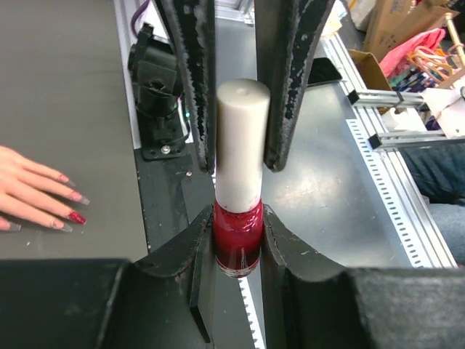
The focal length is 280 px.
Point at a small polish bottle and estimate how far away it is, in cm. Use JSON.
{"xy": [243, 98], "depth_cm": 7.3}
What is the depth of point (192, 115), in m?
0.07
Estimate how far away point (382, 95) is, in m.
0.71
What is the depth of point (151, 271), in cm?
6.8
